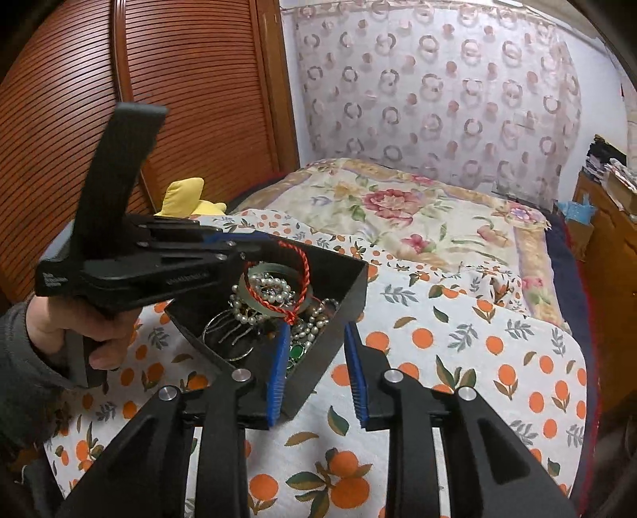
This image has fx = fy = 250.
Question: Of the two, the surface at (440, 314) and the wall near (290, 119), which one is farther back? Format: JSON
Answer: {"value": "wall near (290, 119)"}

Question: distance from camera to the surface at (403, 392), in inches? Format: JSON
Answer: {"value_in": 2.7}

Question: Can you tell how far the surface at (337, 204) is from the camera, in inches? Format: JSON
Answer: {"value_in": 39.4}

